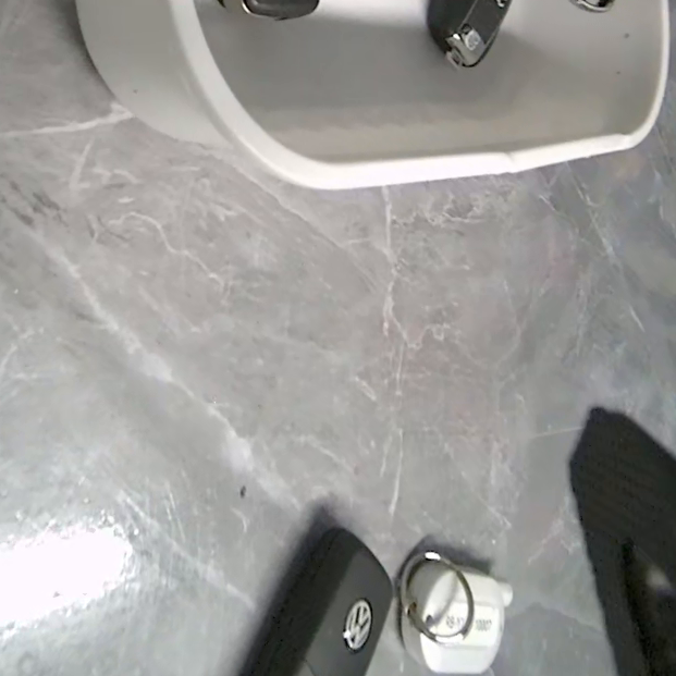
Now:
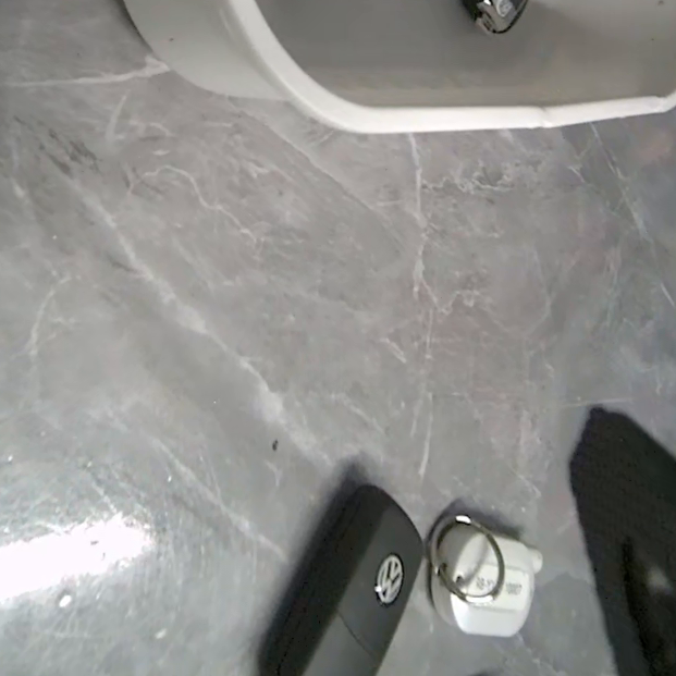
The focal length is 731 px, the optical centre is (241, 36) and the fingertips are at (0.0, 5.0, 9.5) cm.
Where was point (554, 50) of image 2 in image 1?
[523, 83]
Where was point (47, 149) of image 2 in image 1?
[8, 202]
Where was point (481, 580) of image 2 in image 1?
[451, 619]
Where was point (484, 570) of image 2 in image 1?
[454, 608]
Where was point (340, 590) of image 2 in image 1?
[309, 637]
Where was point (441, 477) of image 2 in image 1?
[411, 514]
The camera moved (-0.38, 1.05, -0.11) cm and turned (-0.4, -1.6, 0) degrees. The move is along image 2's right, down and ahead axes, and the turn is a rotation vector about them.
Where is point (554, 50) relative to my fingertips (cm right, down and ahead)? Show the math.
Same point in image 1: (523, 83)
Lens distortion: small, but non-square pixels can throw off triangulation
Depth: about 30.1 cm
Right of the camera = (x - centre x) * depth / focal length = (554 - 241) * 30.1 / 731 = 12.9 cm
Down from the camera = (y - centre y) * depth / focal length = (50 - 36) * 30.1 / 731 = 0.6 cm
Offset = (right, down, depth) - fingertips = (12.9, 0.6, 30.1) - (0.0, 5.0, 9.5) = (12.9, -4.4, 20.6) cm
Is that point where the fingertips would close? no
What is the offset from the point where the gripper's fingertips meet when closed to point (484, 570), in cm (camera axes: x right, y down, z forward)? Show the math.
Same point in image 1: (454, 608)
Lens distortion: small, but non-square pixels can throw off triangulation
Depth: about 26.0 cm
Right of the camera: about 8.8 cm
Down from the camera: about 17.9 cm
Offset = (right, down, depth) - fingertips = (8.8, 17.9, 26.0) - (0.0, 5.0, 9.5) = (8.8, 12.9, 16.5) cm
Is that point where the fingertips would close? no
